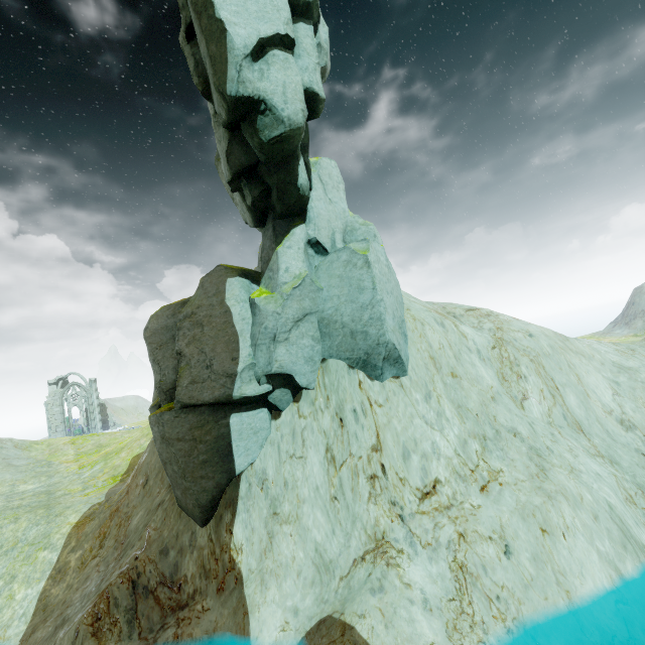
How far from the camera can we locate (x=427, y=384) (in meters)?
14.6

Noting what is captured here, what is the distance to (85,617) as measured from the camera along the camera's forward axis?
11.9 m

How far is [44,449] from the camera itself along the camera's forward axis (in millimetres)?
32531

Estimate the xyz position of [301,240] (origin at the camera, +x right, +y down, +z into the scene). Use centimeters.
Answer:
(-94, -374, 1468)

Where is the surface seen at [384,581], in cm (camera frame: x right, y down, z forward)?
(202, 841, 1049)

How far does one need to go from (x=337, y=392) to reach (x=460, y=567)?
7.33 m

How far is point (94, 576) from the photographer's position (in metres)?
14.8

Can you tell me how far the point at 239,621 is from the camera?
1168cm

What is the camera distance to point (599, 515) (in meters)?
11.4

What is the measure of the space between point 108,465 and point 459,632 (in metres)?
28.2

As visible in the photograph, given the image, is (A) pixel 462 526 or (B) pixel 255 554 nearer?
(A) pixel 462 526

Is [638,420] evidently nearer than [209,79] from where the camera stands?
No

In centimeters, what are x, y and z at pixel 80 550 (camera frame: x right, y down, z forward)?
(-1233, 1161, 1641)

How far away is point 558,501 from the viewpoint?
11.3 m

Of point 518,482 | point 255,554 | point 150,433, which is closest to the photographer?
point 518,482

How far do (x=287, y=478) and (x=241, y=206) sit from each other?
1318cm

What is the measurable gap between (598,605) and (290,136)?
18.6m

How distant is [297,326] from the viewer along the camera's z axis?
46.5 feet

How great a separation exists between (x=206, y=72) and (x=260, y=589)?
19625 mm

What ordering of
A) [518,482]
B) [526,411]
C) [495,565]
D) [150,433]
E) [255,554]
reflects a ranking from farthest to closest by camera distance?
[150,433] → [526,411] → [255,554] → [518,482] → [495,565]

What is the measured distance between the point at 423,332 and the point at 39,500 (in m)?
27.9

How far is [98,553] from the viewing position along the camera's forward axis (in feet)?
52.4

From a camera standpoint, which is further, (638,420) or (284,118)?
(638,420)
